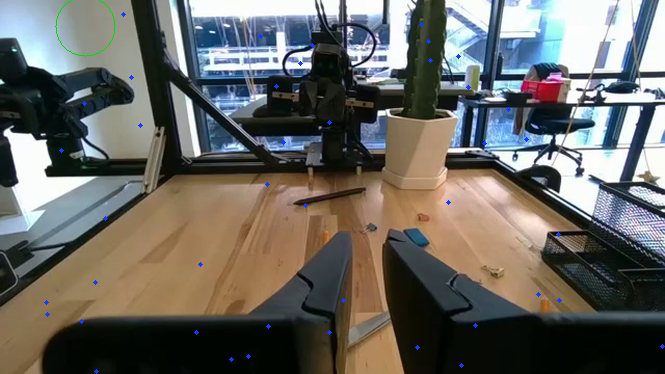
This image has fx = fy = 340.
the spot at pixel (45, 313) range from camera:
34 centimetres
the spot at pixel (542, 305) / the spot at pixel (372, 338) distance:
19 centimetres
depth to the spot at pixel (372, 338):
31 centimetres
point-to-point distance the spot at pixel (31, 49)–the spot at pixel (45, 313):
290 centimetres
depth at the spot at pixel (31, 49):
231 centimetres
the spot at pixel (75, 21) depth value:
265 centimetres
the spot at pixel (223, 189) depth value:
67 centimetres
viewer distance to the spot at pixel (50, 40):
245 centimetres
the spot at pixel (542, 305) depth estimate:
36 centimetres
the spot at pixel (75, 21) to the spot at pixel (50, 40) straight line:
32 centimetres
